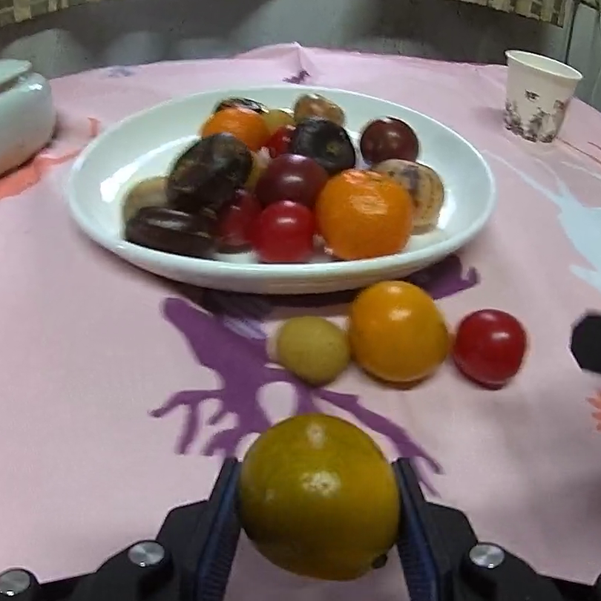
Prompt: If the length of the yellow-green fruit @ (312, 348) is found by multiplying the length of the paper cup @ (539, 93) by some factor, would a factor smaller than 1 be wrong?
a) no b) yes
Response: a

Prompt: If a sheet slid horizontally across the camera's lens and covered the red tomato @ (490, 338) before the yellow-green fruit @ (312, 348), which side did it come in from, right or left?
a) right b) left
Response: a

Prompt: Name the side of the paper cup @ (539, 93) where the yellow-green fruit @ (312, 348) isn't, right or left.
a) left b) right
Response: b

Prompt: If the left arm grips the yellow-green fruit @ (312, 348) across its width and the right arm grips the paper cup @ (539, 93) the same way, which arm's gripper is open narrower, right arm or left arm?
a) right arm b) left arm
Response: b

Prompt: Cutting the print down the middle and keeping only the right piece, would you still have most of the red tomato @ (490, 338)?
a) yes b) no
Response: a

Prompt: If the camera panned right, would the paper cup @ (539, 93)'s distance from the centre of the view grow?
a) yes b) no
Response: b

